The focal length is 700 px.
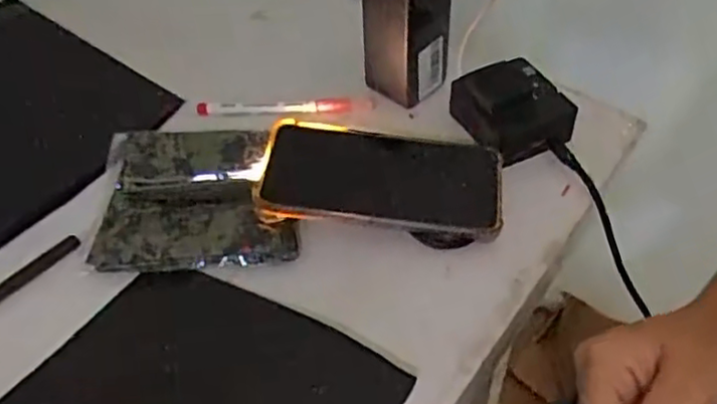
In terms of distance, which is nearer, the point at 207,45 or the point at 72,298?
the point at 72,298

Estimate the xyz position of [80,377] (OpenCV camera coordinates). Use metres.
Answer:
(-0.161, 0.102, 0.432)

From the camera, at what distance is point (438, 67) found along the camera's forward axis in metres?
0.55

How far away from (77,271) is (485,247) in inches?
10.39

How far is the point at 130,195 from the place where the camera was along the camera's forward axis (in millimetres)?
505

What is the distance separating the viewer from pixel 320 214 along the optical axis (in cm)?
46.9

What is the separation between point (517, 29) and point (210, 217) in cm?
30.4

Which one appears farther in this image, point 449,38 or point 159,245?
point 449,38

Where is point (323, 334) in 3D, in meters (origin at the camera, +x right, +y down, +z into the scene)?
(-0.021, 0.081, 0.435)

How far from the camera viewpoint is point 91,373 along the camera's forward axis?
0.43 metres

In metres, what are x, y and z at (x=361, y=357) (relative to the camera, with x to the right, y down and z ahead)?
(0.003, 0.093, 0.422)

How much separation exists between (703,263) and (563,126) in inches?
13.54

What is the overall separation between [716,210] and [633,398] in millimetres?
522

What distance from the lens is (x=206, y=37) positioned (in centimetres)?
86.8

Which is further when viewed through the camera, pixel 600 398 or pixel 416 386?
pixel 416 386

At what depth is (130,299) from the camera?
45.6 centimetres

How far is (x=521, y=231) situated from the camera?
1.563 feet

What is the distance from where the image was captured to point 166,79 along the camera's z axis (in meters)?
0.93

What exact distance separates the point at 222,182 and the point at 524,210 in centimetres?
21.6

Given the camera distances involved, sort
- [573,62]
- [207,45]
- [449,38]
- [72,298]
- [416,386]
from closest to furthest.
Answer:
[416,386] → [72,298] → [449,38] → [573,62] → [207,45]

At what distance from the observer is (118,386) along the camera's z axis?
43.0 centimetres

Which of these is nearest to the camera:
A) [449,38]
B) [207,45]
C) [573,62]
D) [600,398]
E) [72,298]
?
[600,398]

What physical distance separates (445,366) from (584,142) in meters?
0.26
